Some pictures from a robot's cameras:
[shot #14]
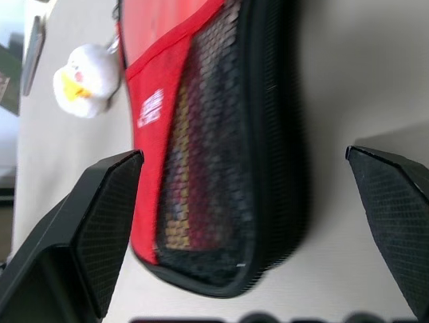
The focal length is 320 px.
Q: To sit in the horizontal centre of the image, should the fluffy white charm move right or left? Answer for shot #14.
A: Right.
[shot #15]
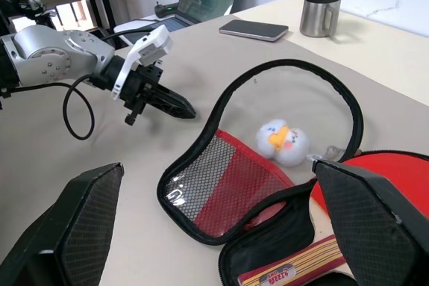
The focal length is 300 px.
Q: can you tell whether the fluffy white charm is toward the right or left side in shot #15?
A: Right.
